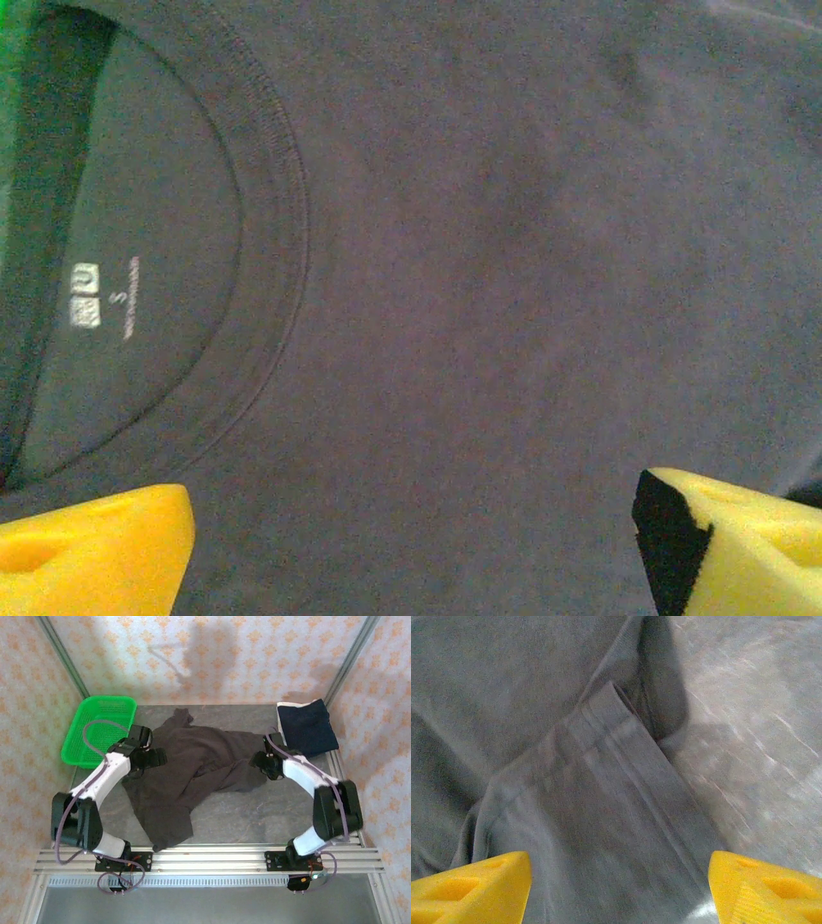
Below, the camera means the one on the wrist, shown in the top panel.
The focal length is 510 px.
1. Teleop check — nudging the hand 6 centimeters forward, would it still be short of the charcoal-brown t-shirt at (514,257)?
yes
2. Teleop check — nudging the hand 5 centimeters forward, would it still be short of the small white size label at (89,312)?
yes
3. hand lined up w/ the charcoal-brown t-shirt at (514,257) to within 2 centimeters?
no
